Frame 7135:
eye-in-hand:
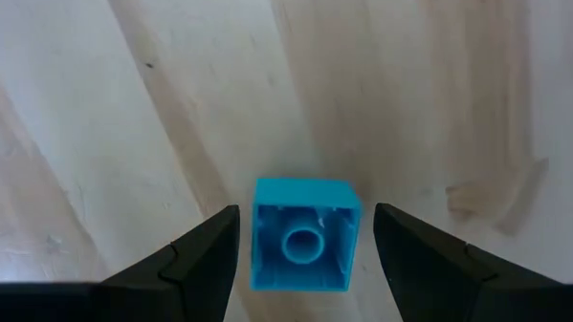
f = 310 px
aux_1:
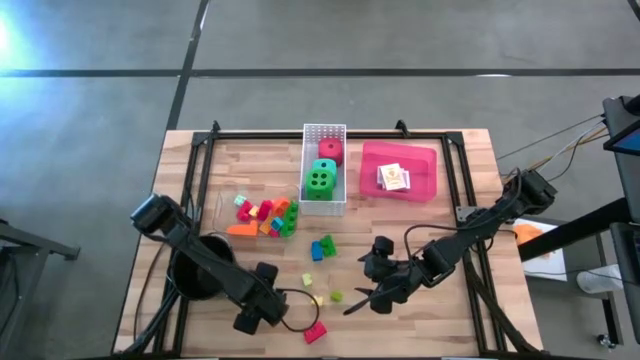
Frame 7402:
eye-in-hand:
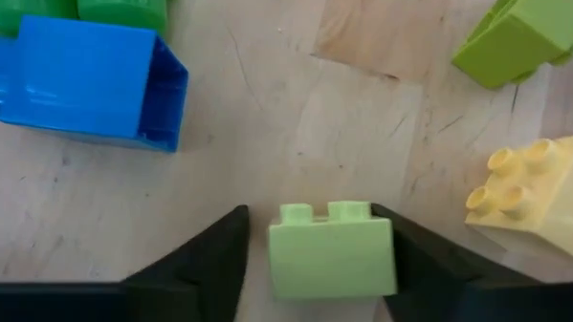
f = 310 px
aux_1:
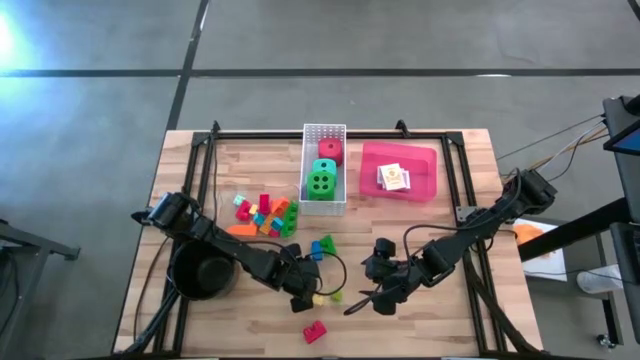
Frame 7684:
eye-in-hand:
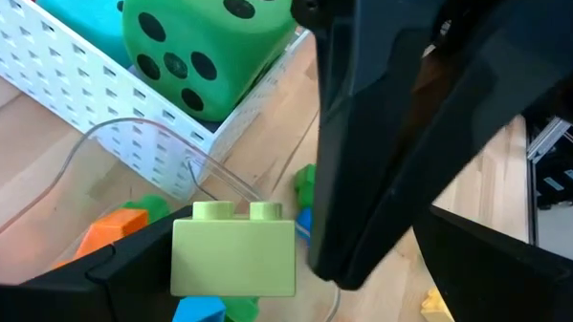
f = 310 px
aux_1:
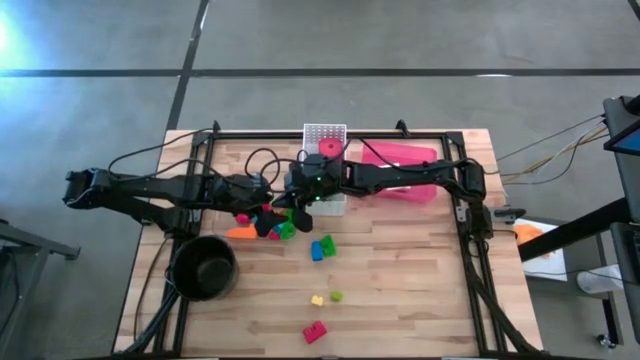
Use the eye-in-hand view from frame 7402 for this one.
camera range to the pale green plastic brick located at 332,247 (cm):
7.7
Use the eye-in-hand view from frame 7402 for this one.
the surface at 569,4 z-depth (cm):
8.7
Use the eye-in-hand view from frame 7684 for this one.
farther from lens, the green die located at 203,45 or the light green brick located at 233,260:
green die
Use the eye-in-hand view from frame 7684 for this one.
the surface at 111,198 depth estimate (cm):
25.0
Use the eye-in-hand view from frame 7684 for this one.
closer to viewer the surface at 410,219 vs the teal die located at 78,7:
surface at 410,219
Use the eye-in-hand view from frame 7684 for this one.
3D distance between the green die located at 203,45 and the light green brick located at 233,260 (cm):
11.7
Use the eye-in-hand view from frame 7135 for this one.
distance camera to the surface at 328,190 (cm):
10.1
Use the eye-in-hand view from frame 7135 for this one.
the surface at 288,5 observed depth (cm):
9.5
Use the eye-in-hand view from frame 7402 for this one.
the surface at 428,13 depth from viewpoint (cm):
11.9
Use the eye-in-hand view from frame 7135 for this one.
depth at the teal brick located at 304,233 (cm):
9.8
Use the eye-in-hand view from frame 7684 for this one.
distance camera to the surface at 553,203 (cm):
70.4
